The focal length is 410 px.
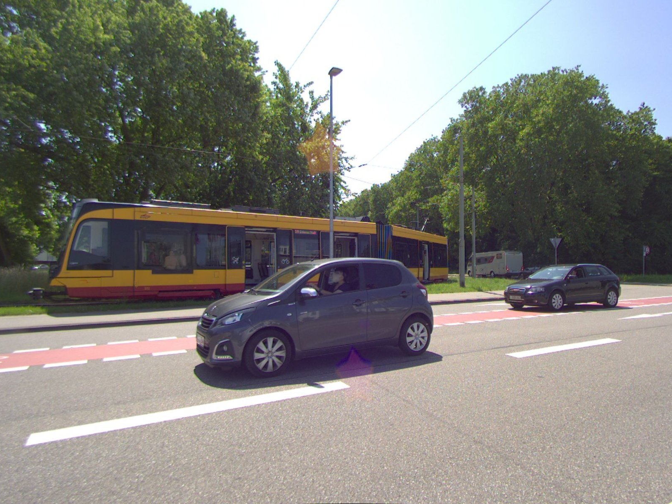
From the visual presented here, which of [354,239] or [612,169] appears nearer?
[354,239]

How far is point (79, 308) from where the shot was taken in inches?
488

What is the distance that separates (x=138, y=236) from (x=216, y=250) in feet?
13.4

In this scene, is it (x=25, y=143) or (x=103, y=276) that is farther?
(x=25, y=143)

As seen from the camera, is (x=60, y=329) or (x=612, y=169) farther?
(x=612, y=169)

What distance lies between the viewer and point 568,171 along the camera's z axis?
41.6 m

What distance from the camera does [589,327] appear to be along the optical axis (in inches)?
333

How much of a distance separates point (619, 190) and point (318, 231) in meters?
38.1

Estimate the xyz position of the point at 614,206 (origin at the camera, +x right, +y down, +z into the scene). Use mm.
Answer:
(27719, -4351, 39911)

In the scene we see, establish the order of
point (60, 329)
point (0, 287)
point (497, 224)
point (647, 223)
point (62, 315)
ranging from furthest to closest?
point (497, 224), point (647, 223), point (0, 287), point (62, 315), point (60, 329)

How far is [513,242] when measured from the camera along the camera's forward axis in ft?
156

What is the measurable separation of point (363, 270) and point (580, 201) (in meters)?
48.3

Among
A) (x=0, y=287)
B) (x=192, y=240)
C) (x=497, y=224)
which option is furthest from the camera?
(x=497, y=224)

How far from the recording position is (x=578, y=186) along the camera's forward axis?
144 ft

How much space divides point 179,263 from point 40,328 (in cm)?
516

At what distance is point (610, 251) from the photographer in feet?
135

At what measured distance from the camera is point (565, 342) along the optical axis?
22.3ft

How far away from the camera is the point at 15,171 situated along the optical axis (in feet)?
74.6

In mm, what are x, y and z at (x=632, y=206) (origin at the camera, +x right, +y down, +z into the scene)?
(31498, -4671, 42510)

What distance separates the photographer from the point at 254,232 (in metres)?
18.6

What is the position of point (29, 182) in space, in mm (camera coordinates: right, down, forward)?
(-17556, -3793, 24576)

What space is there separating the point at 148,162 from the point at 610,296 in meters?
24.1

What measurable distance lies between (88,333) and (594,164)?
156 ft
